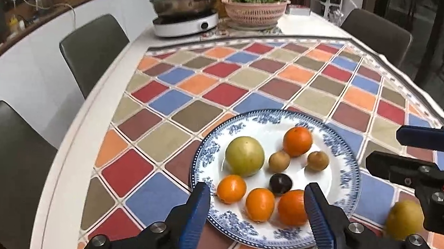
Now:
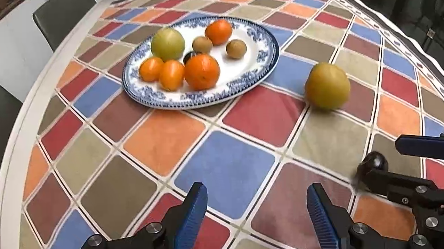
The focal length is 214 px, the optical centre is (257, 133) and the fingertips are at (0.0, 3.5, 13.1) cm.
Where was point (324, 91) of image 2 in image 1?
[404, 230]
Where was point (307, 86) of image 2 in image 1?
[389, 223]
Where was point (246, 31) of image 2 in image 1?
[323, 139]
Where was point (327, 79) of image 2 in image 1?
[407, 220]
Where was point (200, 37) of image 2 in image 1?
[279, 152]
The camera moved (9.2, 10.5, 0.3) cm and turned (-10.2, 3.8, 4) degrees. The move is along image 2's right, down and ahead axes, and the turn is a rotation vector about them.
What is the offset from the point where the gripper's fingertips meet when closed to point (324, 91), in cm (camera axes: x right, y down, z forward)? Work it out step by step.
Match in image 1: (404, 230)
Lens distortion: too large to triangulate
Estimated depth ≈ 19.9 cm
Right of the camera ≈ 6.6 cm
Down from the camera ≈ -4.1 cm
From the fingertips = (right, down, depth) − fingertips = (6.6, -4.1, 19.9) − (0.0, 3.5, 13.1) = (6.6, -7.6, 6.8) cm
Would the fingertips close on that exact spot? no
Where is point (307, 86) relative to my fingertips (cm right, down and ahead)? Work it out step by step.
Match in image 1: (389, 223)
Lens distortion: too large to triangulate
Estimated depth ≈ 21.1 cm
Right of the camera ≈ 5.1 cm
Down from the camera ≈ -4.7 cm
From the fingertips = (right, down, depth) − fingertips = (5.1, -4.7, 21.1) − (0.0, 3.5, 13.1) = (5.1, -8.2, 8.0) cm
Would the fingertips close on that exact spot? no
